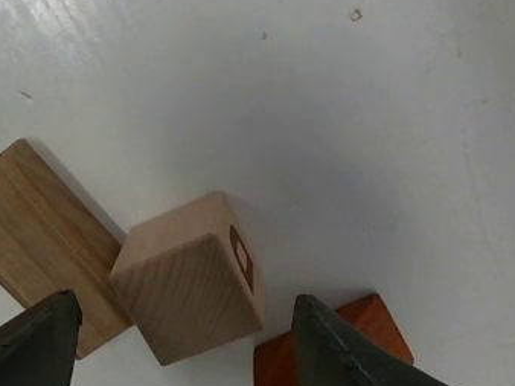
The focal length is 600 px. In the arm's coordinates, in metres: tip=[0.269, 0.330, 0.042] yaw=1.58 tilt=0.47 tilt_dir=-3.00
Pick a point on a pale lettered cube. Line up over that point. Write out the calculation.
Pale lettered cube: pixel (188, 278)
Where the gripper would land: (182, 306)
Gap right in the image ~ 0.001 m
Gap up in the image ~ 0.010 m
Image right, in the arm's axes = (cos(yaw), sin(yaw)) = (cos(1.58), sin(1.58)) = (-0.009, 1.000)
Image up, in the arm's axes = (-sin(yaw), cos(yaw)) = (-1.000, -0.009)
Move = gap right * image right + gap up * image up = 0.001 * (-0.009, 1.000) + 0.010 * (-1.000, -0.009) = (-0.010, 0.001) m
Goal = tip + move = (0.269, 0.330) + (-0.010, 0.001) = (0.259, 0.331) m
Length of the move = sqrt((-0.010)**2 + 0.001**2) = 0.010 m
Already lined up (within 0.02 m)? 0.010 < 0.02, so yes
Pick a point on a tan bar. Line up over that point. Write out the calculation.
Tan bar: pixel (28, 243)
Where the gripper would land: (182, 306)
Gap right in the image ~ -0.044 m
Gap up in the image ~ 0.008 m
Image right, in the arm's axes = (cos(yaw), sin(yaw)) = (cos(1.58), sin(1.58)) = (-0.009, 1.000)
Image up, in the arm's axes = (-sin(yaw), cos(yaw)) = (-1.000, -0.009)
Move = gap right * image right + gap up * image up = -0.044 * (-0.009, 1.000) + 0.008 * (-1.000, -0.009) = (-0.008, -0.044) m
Goal = tip + move = (0.269, 0.330) + (-0.008, -0.044) = (0.261, 0.286) m
Length of the move = sqrt((-0.008)**2 + (-0.044)**2) = 0.045 m
Already lined up (within 0.02 m)? 0.045 >= 0.02, so no
